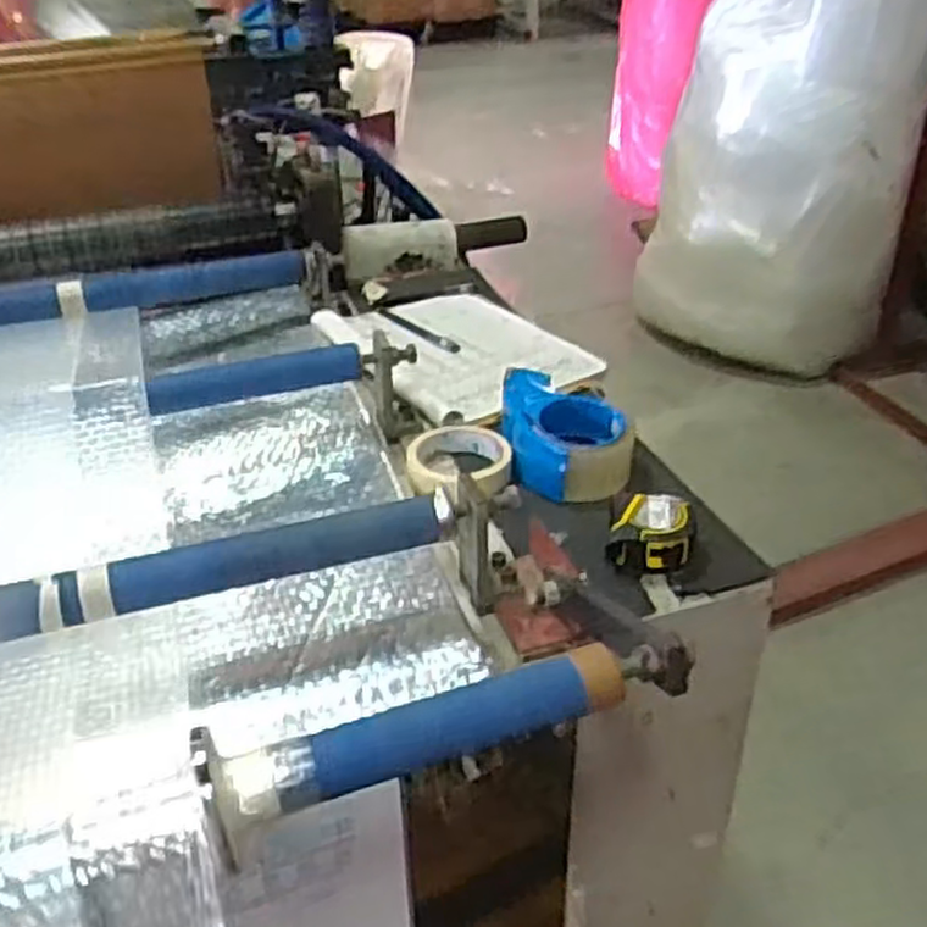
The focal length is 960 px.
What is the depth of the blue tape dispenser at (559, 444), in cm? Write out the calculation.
Opposite edges: (548, 376), (549, 500)
Physical span ≈ 11.5 cm
Span in pixels = √((549 - 548)² + (500 - 376)²) = 124 px
Depth = focal length × physical span / span in pixels = 960 × 11.5 / 124 = 89.0 cm
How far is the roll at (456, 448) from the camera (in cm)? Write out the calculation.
Opposite edges: (404, 458), (512, 461)
Physical span ≈ 10.0 cm
Span in pixels = √((512 - 404)² + (461 - 458)²) = 108 px
Depth = focal length × physical span / span in pixels = 960 × 10.0 / 108 = 88.9 cm
